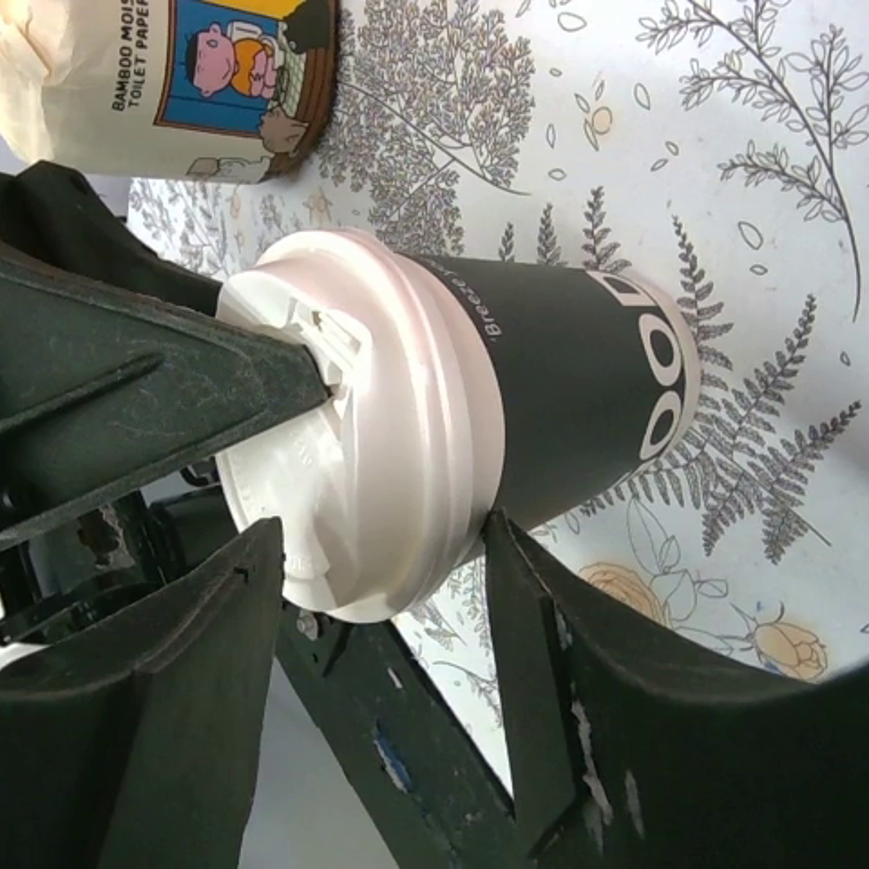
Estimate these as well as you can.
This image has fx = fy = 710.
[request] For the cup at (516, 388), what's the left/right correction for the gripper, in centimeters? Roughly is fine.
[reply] Close to 3 centimeters to the right.
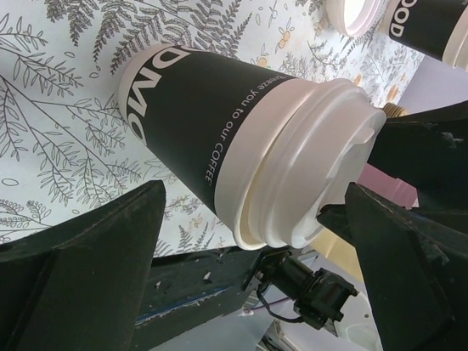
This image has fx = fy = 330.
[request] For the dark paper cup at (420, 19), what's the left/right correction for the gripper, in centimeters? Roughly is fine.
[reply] Close to 21 centimeters to the right.
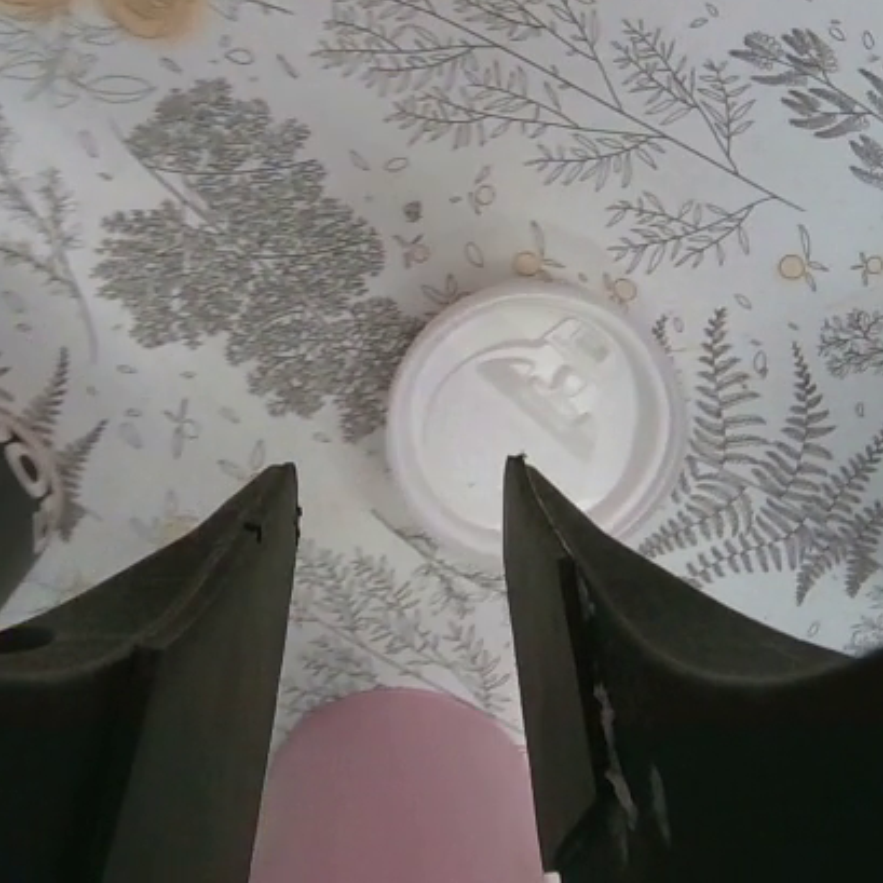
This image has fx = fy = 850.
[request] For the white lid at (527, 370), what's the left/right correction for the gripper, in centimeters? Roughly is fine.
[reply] Close to 4 centimeters to the right.
